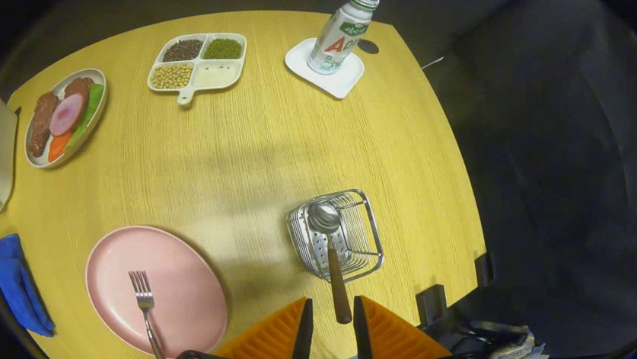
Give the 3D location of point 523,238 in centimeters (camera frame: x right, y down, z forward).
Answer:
(65.2, 19.8, 57.3)

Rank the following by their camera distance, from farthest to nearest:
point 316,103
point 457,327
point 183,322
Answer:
point 457,327
point 316,103
point 183,322

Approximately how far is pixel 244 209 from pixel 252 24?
0.452m

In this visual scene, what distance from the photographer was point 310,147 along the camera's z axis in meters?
0.384

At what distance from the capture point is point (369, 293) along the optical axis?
339mm

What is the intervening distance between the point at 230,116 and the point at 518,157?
2.394 ft

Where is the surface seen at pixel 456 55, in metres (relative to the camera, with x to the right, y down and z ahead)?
(0.444, -0.497, 0.646)

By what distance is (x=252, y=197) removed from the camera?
0.333 m

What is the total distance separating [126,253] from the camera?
24.2 cm

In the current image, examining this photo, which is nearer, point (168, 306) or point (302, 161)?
point (168, 306)

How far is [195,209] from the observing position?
0.303 m

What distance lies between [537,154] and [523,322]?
787 millimetres

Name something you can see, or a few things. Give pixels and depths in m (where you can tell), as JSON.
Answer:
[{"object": "wire cutlery holder", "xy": [337, 234]}, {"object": "fork", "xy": [145, 305], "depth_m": 0.229}, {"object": "pink plate", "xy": [179, 277], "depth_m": 0.258}]

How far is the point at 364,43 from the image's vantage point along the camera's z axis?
51.8cm

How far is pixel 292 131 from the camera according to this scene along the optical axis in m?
0.383

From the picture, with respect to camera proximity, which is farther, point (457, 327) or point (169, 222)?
point (457, 327)

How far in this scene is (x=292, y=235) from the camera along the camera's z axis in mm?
326

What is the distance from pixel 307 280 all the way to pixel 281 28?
562 millimetres
